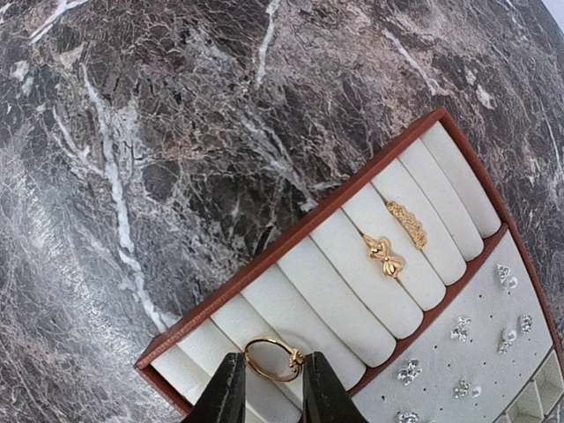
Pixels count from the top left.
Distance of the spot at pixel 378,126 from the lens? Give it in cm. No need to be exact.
It's roughly 13 cm from the lens.

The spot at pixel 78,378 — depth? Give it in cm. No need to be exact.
About 11 cm.

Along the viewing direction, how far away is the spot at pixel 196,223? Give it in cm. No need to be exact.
That's 12 cm.

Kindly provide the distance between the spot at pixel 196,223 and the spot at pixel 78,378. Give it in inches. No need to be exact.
I'd say 4 in.

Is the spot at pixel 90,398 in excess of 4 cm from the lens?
yes

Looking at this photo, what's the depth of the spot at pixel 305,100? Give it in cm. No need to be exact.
About 12 cm from the camera.

